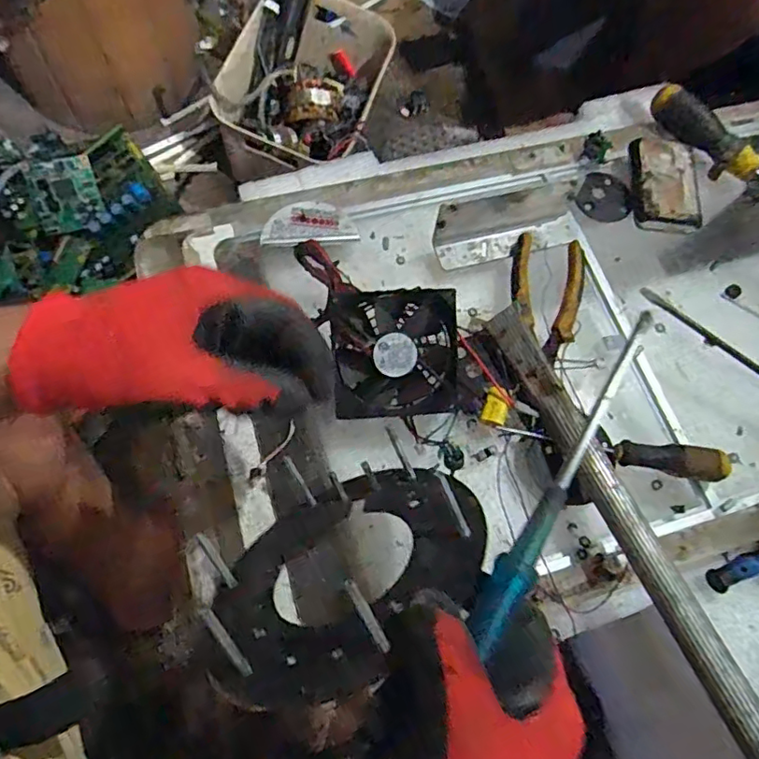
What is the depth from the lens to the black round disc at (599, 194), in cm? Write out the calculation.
Edge pixels: (574, 197), (629, 197)
Actual span across the line of sight ≈ 5.3 cm
Apparent span = 629 - 574 = 55 px
Focal length ≈ 560 px
Distance from the camera = focal length · actual span / apparent span = 560 · 5.3 / 55 = 54.0 cm
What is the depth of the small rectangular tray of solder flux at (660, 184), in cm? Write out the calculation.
Edge pixels: (664, 139), (665, 231)
Actual span across the line of sight ≈ 8.7 cm
Apparent span = √((665 - 664)² + (231 - 139)²) = 92 px
Distance from the camera = focal length · actual span / apparent span = 560 · 8.7 / 92 = 53.0 cm
